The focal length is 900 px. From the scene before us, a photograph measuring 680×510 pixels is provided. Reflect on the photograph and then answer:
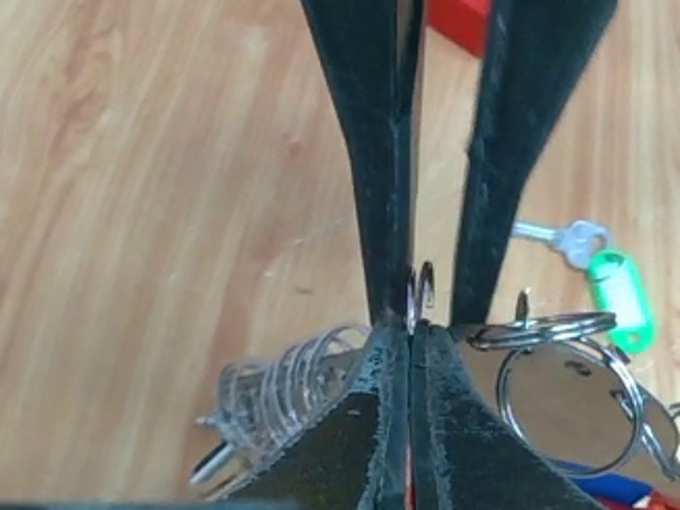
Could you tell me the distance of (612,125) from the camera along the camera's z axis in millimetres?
436

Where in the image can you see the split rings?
(562, 398)

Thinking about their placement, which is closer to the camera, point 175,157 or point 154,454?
point 154,454

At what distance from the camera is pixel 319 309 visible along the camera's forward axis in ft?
1.279

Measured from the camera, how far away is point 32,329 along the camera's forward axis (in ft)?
1.254

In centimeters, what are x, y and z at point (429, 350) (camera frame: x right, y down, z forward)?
(1.3, 1.4, 12.9)

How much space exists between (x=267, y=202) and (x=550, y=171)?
13.4 cm

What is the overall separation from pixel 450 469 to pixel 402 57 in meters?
0.068

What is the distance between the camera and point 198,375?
14.79 inches

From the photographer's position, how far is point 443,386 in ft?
0.371

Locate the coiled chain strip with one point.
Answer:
[281, 384]

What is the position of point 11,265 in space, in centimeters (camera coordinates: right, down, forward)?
(-13.8, 0.4, 39.4)

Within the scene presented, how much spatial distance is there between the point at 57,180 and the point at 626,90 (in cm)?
27.8

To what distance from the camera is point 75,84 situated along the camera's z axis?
435 mm

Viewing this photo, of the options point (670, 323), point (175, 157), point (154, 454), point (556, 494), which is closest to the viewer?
point (556, 494)

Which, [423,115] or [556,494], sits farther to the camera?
[423,115]

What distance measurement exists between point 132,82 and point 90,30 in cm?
3.8

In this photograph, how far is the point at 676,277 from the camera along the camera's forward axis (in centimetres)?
40.1

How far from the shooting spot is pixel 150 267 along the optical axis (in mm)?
396
